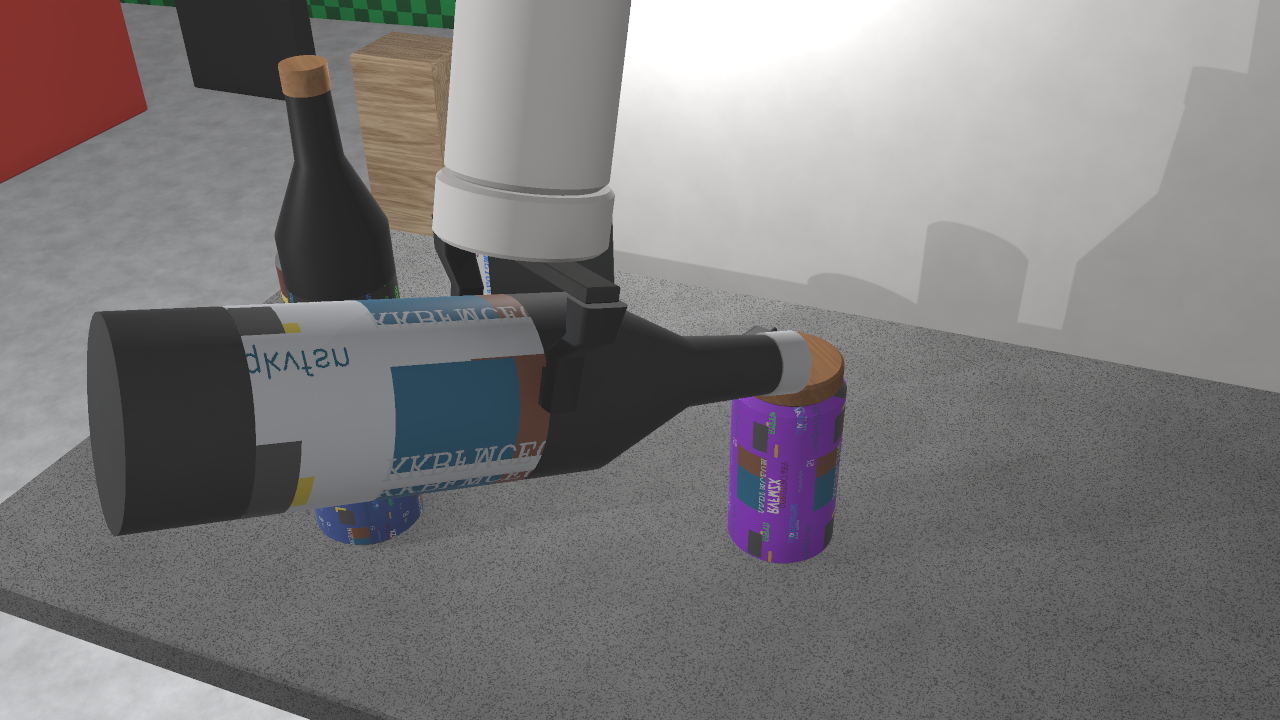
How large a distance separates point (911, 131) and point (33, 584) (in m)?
0.888

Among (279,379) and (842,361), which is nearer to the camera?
(279,379)

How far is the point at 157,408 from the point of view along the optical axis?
1.207ft

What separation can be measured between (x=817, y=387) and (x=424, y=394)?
13.36 inches

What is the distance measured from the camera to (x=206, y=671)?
73.0 centimetres

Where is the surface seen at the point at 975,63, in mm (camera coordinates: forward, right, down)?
(1137, 327, -289)

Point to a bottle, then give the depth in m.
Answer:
[379,400], 0.407 m

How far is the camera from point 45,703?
1512 millimetres

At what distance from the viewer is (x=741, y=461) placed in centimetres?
74.6

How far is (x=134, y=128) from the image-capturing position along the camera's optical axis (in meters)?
3.151

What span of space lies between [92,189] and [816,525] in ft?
8.446

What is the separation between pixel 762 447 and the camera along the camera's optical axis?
0.725 metres

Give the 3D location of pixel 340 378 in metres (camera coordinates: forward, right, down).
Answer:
(0.401, -0.103, 0.006)

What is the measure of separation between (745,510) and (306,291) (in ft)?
1.069

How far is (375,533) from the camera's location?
79.0 cm

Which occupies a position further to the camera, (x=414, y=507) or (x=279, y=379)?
(x=414, y=507)

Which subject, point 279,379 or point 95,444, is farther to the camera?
point 95,444

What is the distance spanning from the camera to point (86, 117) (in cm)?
306.6
